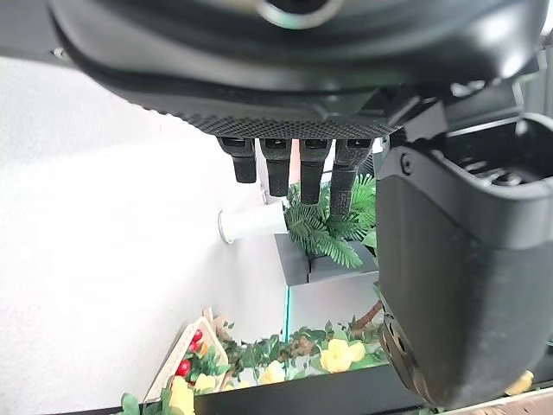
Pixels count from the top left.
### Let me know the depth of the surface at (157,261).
approximately 1049 millimeters

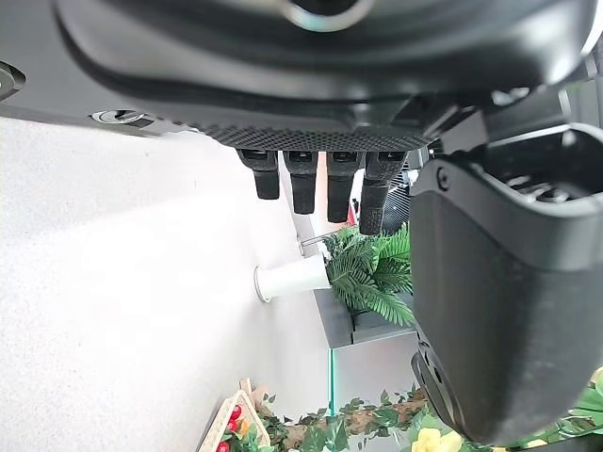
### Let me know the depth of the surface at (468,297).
approximately 70 millimeters

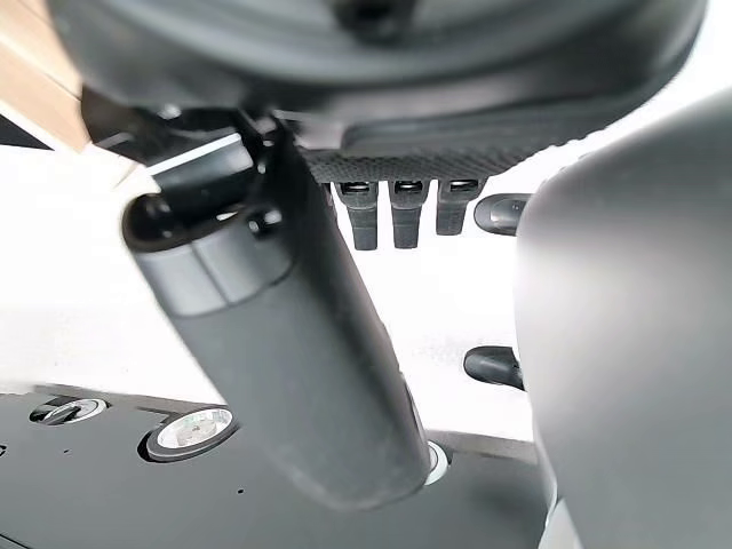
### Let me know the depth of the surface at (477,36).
approximately 44 millimeters

